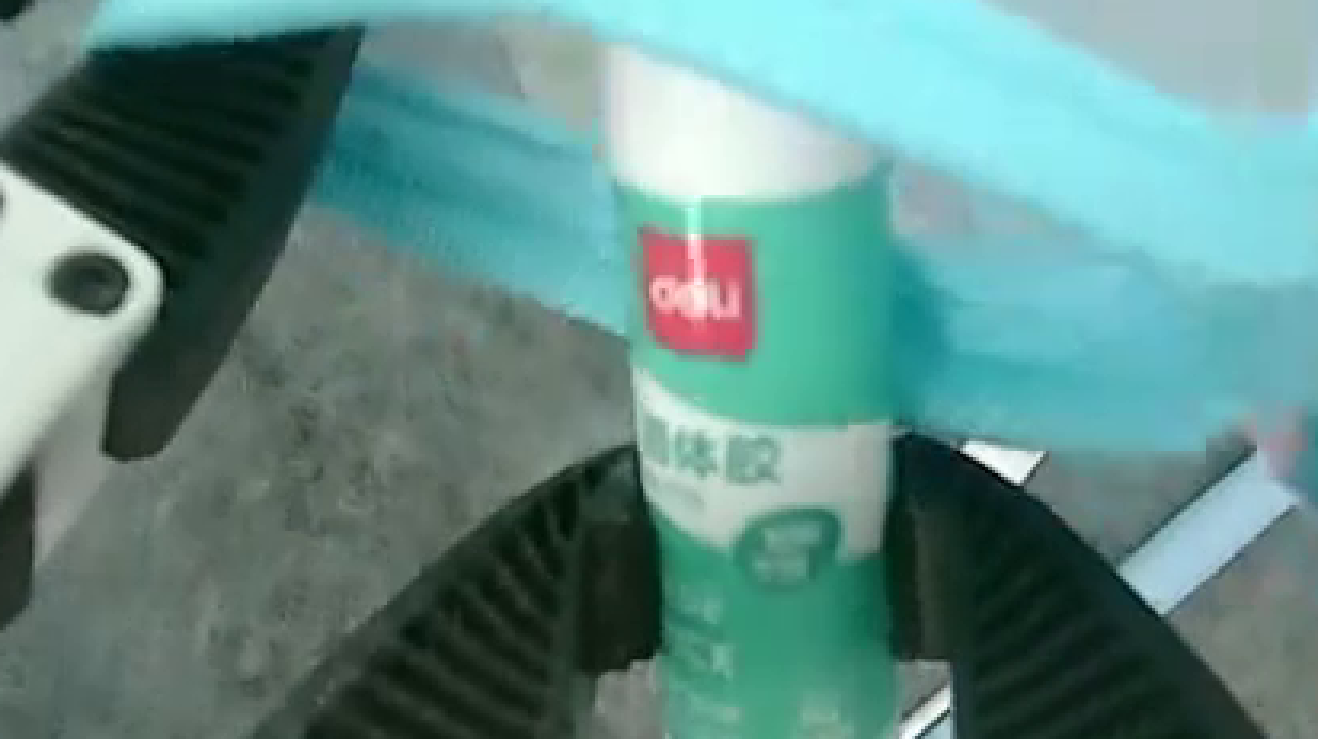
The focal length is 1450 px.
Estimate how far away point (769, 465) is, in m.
0.12
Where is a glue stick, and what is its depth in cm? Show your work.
Position in the image: (753, 212)
Endpoints: (645, 482), (887, 460)
Span in the image = √((887 − 645)² + (482 − 460)²) = 243 px
Actual span ≈ 2.0 cm
Depth = focal length × actual span ÷ span in the image = 1450 × 2.0 ÷ 243 = 11.9 cm
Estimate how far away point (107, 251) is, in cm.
11.8
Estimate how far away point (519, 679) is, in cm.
9.8
